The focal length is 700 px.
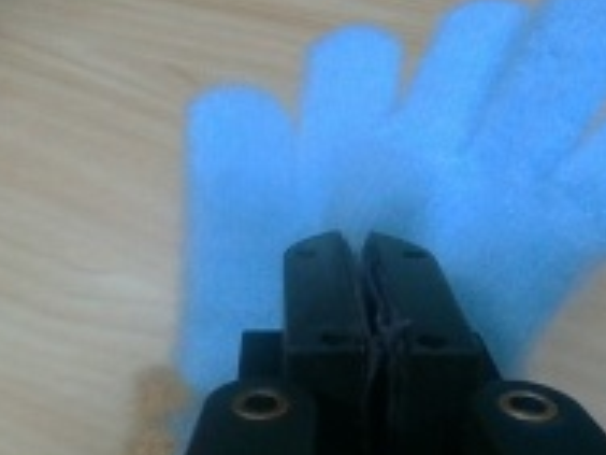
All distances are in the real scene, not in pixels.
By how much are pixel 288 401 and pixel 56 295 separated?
17.8 centimetres

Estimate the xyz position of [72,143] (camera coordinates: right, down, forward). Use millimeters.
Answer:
(-90, -32, 271)

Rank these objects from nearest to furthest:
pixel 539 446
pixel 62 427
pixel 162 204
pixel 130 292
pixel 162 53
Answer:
pixel 539 446, pixel 62 427, pixel 130 292, pixel 162 204, pixel 162 53

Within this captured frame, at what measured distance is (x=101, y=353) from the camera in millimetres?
217

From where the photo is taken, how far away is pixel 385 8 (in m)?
0.305

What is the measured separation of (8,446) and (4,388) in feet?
0.062

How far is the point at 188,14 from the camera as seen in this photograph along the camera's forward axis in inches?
12.28

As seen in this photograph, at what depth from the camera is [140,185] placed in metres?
0.256

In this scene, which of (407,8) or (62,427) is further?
(407,8)

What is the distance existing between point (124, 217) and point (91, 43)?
99 mm

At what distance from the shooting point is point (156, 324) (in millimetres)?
222

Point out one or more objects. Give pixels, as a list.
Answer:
- blue glove (472, 153)

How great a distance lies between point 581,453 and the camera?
65 mm

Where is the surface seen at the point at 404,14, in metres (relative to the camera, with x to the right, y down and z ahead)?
(0.042, -0.089, 0.301)

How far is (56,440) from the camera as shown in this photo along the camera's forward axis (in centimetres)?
20.1

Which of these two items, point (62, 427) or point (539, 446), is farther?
point (62, 427)

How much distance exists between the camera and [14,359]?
0.218m

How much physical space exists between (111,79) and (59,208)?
67mm
